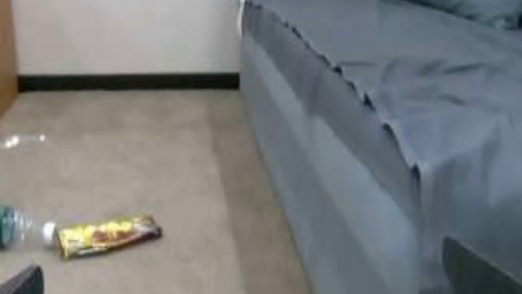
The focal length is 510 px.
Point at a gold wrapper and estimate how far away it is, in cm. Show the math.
Position in the image: (94, 239)
Edge pixels: (59, 244), (160, 227)
Size in the image = √((160 - 59)² + (244 - 227)²) = 102 px
True size ≈ 20.2 cm
Distance = focal length · true size / size in the image = 510 · 20.2 / 102 = 101.0 cm
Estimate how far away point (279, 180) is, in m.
1.058
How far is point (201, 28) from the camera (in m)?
1.856
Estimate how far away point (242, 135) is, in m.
1.519
